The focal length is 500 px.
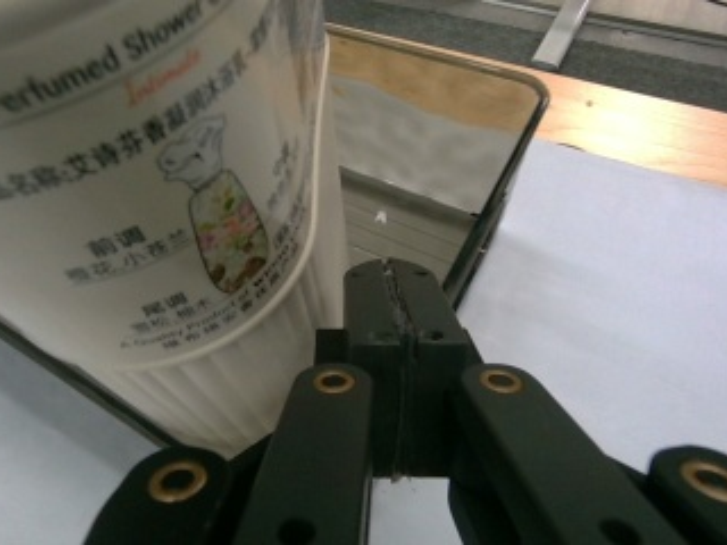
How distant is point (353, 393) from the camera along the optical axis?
0.225 ft

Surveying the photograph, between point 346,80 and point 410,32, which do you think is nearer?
point 346,80

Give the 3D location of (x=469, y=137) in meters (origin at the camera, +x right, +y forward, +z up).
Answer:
(0.042, 0.198, 0.054)

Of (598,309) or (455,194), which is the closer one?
(598,309)

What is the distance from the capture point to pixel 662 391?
185 mm

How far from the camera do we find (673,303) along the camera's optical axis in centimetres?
20.4

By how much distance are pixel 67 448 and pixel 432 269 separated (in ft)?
0.53

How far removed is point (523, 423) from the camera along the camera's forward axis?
63 millimetres

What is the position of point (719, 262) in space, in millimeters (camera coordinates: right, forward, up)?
(150, 213, 4)

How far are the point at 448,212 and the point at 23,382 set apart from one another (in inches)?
7.72

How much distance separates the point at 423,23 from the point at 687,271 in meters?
1.40

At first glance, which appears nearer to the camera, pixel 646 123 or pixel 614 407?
pixel 614 407

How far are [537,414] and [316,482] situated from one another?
0.03m

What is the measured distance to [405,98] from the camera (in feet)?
0.65

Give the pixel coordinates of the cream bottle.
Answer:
[123,194]

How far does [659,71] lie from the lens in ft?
4.05

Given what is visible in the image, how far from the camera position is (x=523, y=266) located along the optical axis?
0.22 metres

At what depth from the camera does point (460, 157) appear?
0.681ft
